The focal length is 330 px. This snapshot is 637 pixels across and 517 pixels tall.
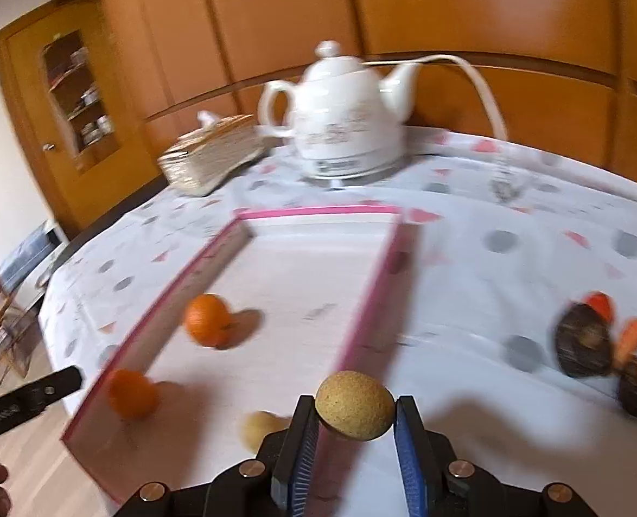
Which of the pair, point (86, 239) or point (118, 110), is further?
point (118, 110)

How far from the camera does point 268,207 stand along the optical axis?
43.3cm

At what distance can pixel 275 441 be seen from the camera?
8.7 centimetres

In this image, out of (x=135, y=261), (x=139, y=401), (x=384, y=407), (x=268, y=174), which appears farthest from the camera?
(x=268, y=174)

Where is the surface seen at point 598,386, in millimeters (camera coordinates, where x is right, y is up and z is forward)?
(170, -71, 139)

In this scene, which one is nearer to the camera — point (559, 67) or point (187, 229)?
point (559, 67)

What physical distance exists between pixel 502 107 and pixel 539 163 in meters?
0.093

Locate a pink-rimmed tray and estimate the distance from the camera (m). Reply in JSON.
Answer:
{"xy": [357, 339], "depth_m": 0.186}

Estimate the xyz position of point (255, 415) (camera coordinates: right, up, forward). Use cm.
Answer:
(-3.5, -8.2, 16.2)

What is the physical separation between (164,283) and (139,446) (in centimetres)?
20.4

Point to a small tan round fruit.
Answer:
(260,428)

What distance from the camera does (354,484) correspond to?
139 mm

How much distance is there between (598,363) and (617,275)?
0.126m

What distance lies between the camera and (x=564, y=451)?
0.118 m

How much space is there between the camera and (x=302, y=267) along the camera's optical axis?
0.299 m

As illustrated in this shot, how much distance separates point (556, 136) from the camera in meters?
0.335

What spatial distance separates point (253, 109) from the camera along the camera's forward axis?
2.380 feet

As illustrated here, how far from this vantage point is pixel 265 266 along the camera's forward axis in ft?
1.041

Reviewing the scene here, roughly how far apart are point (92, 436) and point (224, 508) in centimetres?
22.3
